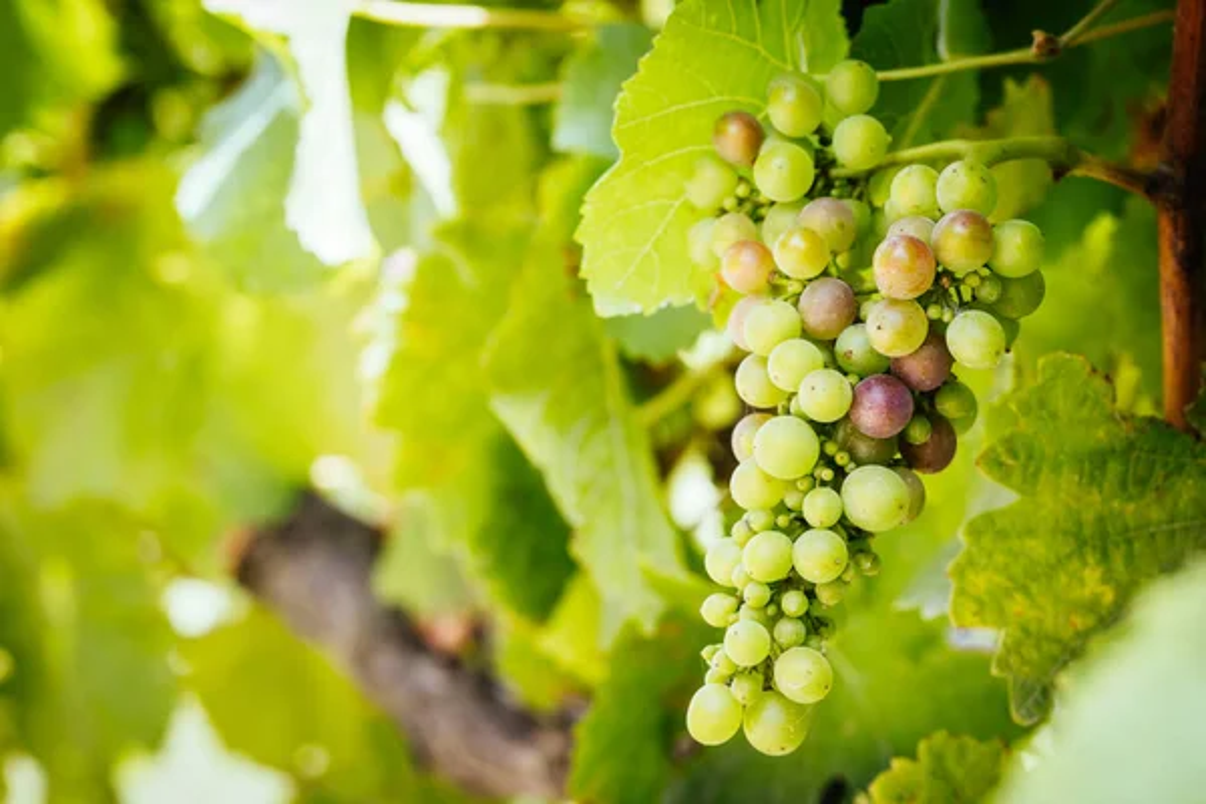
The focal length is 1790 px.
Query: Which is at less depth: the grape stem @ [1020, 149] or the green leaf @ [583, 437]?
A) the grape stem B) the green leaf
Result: A
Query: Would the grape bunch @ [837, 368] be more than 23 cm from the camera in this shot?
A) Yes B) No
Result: A
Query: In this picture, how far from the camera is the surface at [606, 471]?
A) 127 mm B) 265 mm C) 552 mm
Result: C
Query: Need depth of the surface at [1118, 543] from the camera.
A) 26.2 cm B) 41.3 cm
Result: B
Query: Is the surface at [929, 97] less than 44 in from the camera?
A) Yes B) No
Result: A
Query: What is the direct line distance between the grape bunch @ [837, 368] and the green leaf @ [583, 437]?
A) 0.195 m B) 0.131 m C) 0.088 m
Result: A
